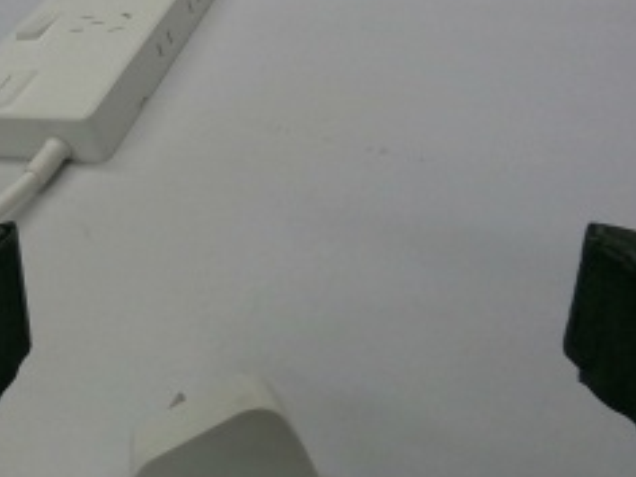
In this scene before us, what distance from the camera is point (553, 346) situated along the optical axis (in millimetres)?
171

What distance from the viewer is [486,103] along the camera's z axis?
244mm

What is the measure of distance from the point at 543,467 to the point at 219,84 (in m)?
0.205

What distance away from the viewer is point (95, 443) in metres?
0.161

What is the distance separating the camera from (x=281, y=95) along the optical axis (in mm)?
263

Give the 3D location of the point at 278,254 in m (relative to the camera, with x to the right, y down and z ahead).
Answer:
(-0.014, 0.005, 0.201)

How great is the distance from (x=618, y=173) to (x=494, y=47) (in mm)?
90

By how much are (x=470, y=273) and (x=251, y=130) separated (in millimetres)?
110

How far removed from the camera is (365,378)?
168mm

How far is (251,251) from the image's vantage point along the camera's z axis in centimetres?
20.2

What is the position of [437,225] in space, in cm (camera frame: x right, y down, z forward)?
(3.9, -0.5, 20.3)

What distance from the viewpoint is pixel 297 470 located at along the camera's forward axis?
5.13 inches

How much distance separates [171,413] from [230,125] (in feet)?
0.500

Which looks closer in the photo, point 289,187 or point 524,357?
point 524,357

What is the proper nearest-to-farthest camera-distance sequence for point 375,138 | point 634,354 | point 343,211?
point 634,354, point 343,211, point 375,138

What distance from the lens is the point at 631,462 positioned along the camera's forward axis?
5.89 inches

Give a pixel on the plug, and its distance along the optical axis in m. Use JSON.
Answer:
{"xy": [227, 459], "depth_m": 0.125}

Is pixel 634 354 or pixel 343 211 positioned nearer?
pixel 634 354
